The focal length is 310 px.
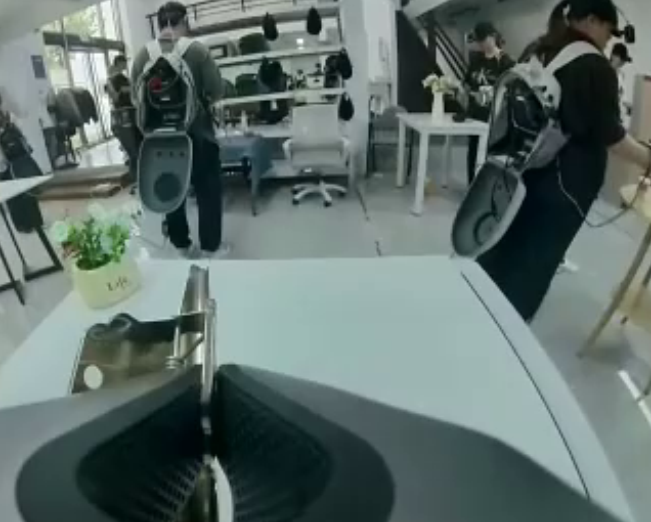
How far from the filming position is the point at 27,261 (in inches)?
71.98

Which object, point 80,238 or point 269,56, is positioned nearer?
point 80,238

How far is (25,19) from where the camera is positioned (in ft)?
6.891

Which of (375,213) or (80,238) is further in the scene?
(375,213)

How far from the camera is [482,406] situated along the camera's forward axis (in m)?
0.369

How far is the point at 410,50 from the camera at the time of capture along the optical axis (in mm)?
5396

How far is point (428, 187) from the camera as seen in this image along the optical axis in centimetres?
317.7

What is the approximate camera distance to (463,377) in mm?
405

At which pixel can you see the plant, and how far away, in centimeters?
(101, 250), 41.2 centimeters

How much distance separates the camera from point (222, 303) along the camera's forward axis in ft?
1.651

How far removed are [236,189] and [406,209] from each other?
173.4 centimetres

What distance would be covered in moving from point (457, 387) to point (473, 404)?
29 millimetres

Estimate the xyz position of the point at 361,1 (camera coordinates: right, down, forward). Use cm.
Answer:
(55.9, -261.0, 266.7)

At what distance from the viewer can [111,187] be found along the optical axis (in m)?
3.235

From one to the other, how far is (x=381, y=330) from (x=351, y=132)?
3136 millimetres

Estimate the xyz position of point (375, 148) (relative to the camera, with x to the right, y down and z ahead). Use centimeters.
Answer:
(64.0, -131.1, 367.1)

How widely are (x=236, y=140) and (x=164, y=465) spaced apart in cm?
276.0

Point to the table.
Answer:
(412, 316)

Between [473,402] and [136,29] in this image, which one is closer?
[473,402]
